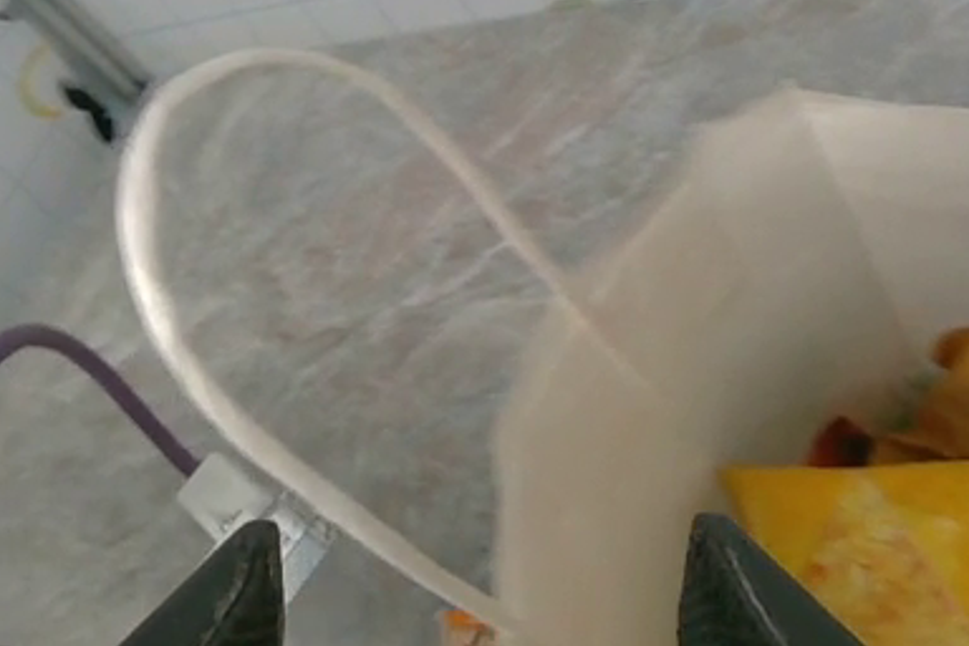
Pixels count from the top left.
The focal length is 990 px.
Looking at the gripper, is the bag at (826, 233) off to its left or its right? Tell me briefly.
Answer: Right.
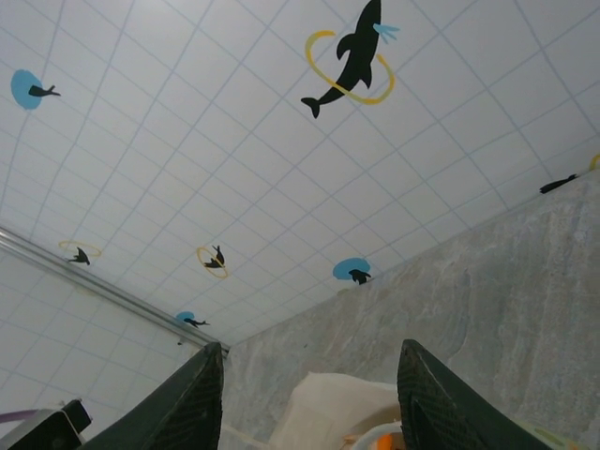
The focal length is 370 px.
Looking at the gripper, is the paper bag at (332, 407) off to its left or its right? Tell me briefly.
Answer: Right.
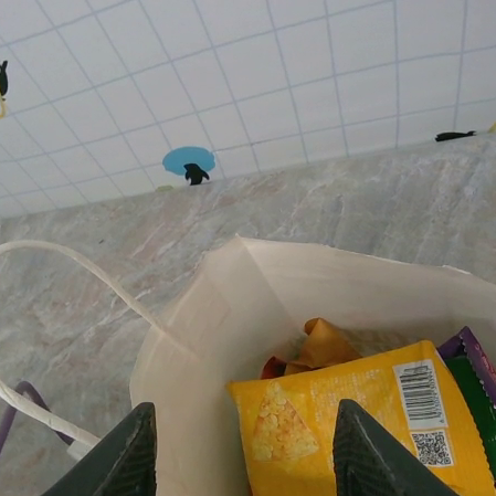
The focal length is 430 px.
Looking at the gripper, is the yellow packet at (405, 387) off to its left or its right? Tell me briefly.
Answer: Right.
